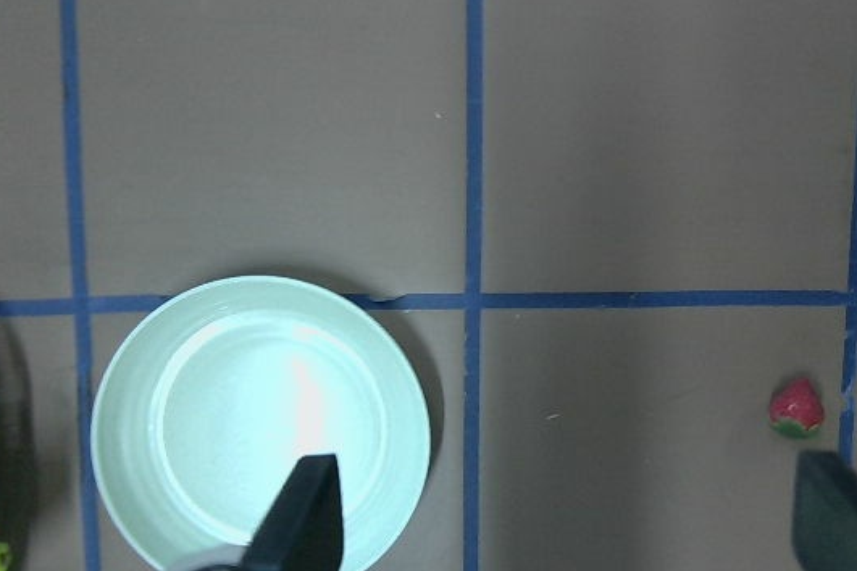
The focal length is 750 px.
Compute the depth of the plate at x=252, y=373 in camera coordinates. Report lengths in m. Answer in JSON. Answer: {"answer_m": 0.462}
Tell me whether the red strawberry is left or right of the end effector. Answer in JSON. Answer: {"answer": "right"}
Along the approach vector, what's the offset from the TCP to the red strawberry, in m? Answer in JSON. Answer: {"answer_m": 0.290}
Which way should the end effector shift to line up with the plate, left or right? Answer in JSON. Answer: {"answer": "left"}
